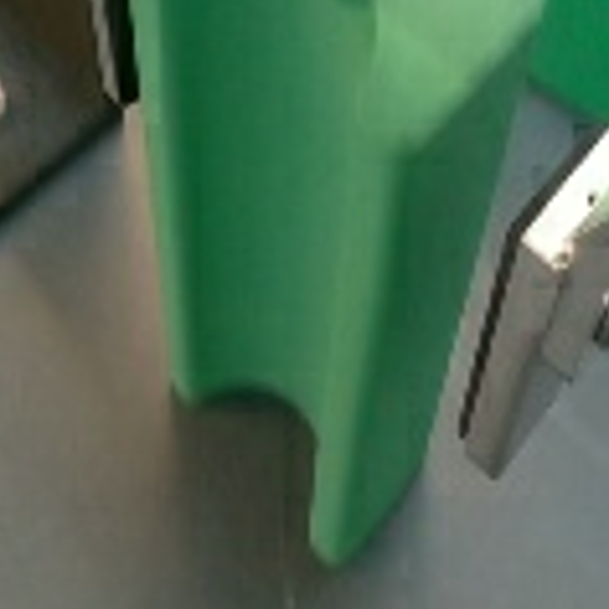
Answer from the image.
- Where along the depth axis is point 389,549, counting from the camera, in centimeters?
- 18.7cm
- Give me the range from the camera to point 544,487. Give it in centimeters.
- 19.7cm
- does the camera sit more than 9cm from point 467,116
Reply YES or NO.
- YES
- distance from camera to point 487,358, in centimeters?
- 12.9cm
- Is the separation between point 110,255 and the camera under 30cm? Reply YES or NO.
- YES
